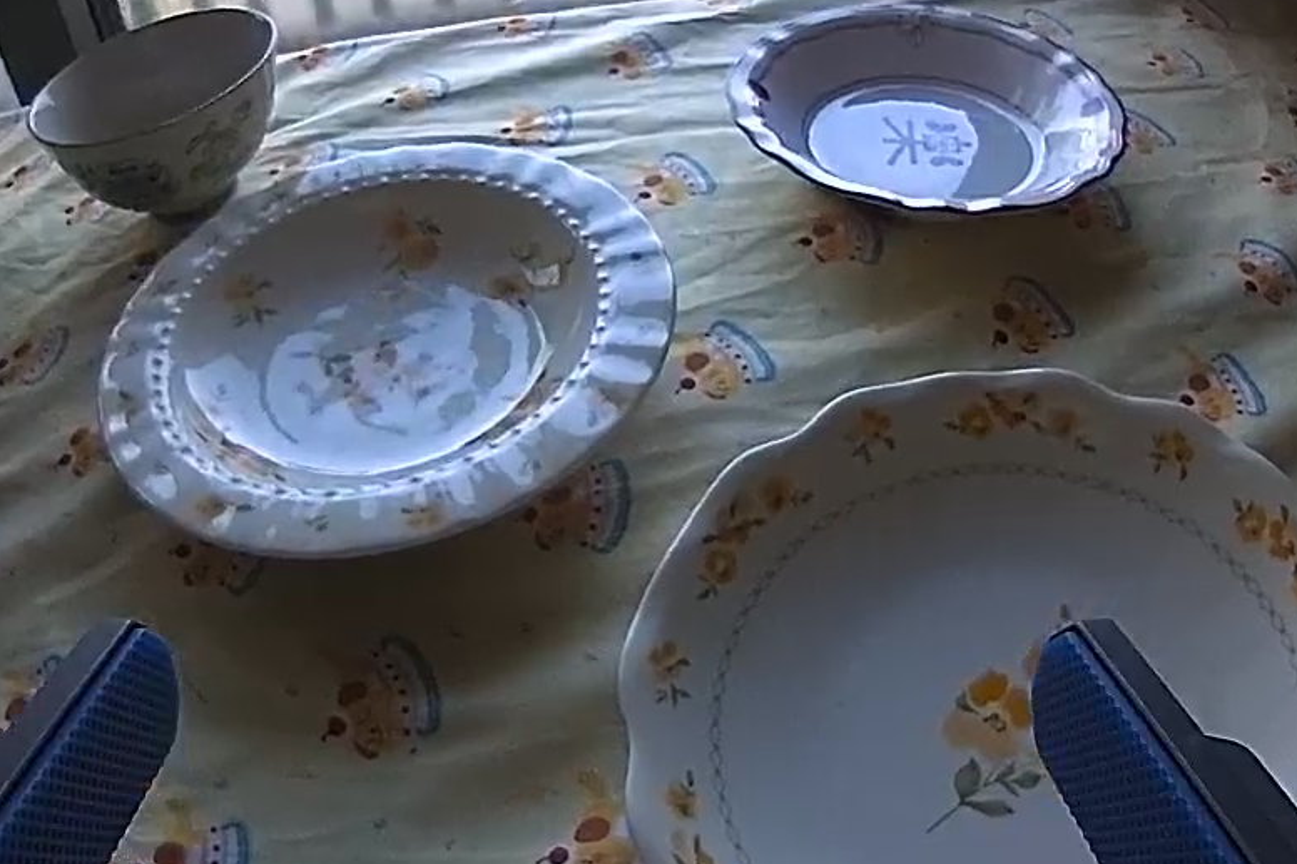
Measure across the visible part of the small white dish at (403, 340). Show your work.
Physical span ≈ 20.4 cm
Edge pixels: (104, 435), (665, 259)
Span in the image = √((665 - 104)² + (435 - 259)²) = 588 px
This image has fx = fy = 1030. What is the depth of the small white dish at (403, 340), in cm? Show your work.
Depth = focal length × physical span / span in the image = 1030 × 20.4 / 588 = 35.7 cm
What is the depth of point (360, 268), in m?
0.407
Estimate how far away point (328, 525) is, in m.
0.283
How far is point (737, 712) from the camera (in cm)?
25.1
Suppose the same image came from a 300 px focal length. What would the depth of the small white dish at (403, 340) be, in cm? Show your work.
Depth = focal length × physical span / span in the image = 300 × 20.4 / 588 = 10.4 cm
